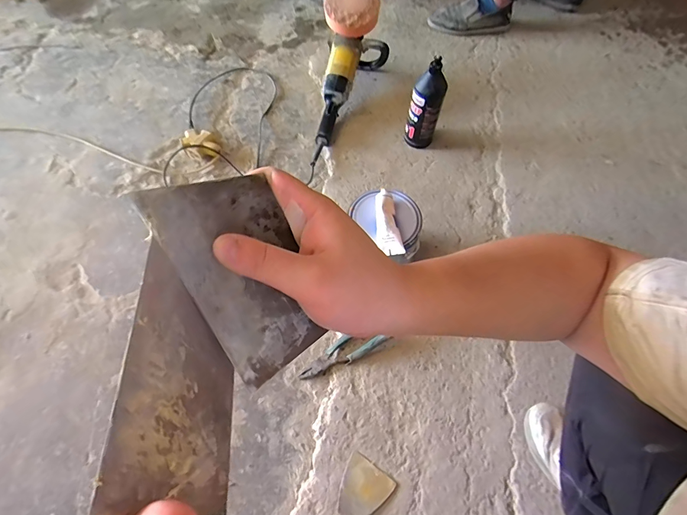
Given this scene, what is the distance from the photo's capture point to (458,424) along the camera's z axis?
29.30 inches

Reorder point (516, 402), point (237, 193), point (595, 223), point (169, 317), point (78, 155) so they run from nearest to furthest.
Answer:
1. point (169, 317)
2. point (237, 193)
3. point (516, 402)
4. point (595, 223)
5. point (78, 155)

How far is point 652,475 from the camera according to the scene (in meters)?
0.327

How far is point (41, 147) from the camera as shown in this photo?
1.077m

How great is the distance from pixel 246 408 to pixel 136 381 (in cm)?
67.6

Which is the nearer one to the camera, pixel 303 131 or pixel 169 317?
pixel 169 317

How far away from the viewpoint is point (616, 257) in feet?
1.097

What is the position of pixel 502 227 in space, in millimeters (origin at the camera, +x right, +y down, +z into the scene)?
(404, -76, 949)

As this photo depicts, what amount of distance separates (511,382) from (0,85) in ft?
5.663

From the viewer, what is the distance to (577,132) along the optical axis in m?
1.051

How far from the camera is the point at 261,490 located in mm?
714

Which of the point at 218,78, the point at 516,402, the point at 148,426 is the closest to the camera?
the point at 148,426

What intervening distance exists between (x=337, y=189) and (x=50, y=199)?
0.775 m

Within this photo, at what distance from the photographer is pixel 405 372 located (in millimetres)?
785

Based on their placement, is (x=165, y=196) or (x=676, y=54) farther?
(x=676, y=54)

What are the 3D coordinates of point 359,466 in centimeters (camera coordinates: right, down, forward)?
(3.1, 39.9, 71.3)

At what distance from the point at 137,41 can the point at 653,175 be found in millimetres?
1646

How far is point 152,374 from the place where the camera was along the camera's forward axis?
171mm

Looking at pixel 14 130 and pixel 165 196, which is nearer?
pixel 165 196

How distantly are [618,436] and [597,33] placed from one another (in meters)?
1.451

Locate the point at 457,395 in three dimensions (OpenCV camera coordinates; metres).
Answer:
(0.233, 0.283, 0.767)

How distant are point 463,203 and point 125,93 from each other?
1095 millimetres

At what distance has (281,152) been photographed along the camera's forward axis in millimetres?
1090
